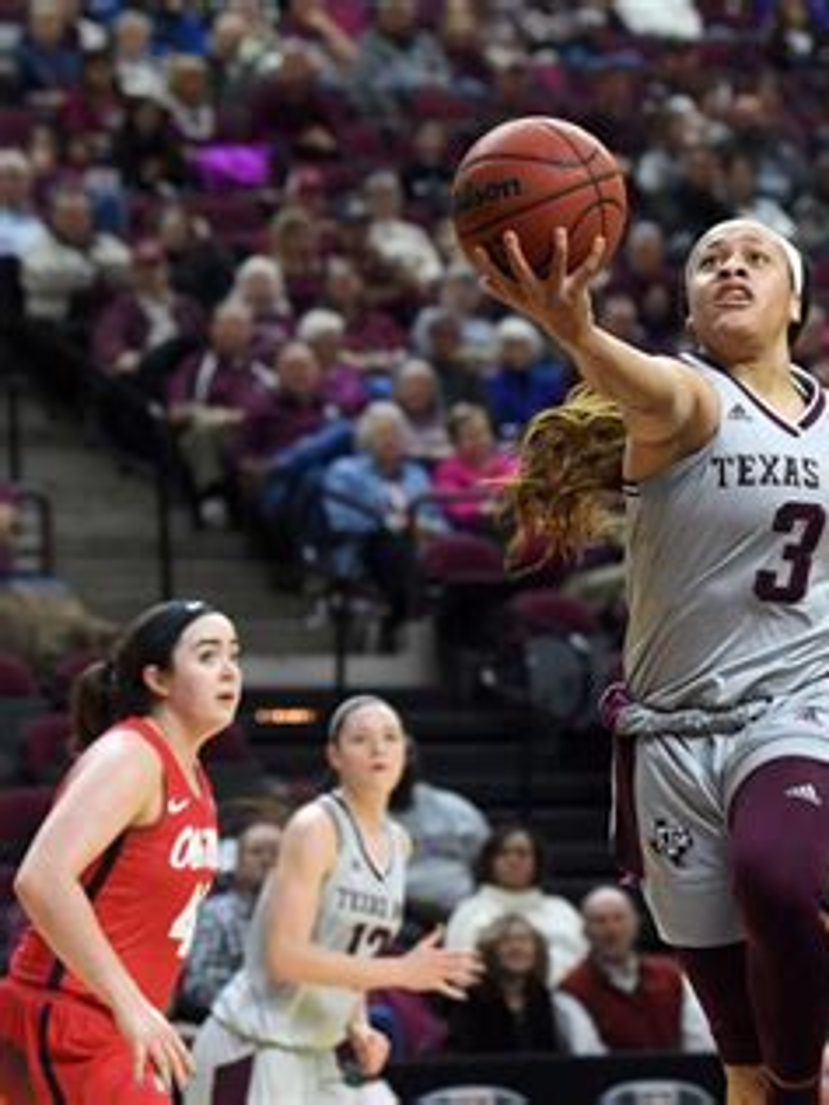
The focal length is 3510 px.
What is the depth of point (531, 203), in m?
6.137
